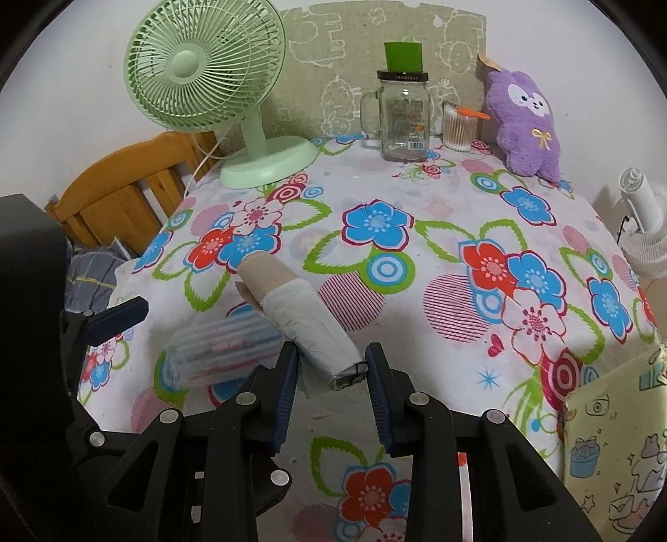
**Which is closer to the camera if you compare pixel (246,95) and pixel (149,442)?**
Pixel (149,442).

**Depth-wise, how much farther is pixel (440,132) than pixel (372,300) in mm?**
197mm.

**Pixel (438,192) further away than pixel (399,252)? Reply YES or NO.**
YES.

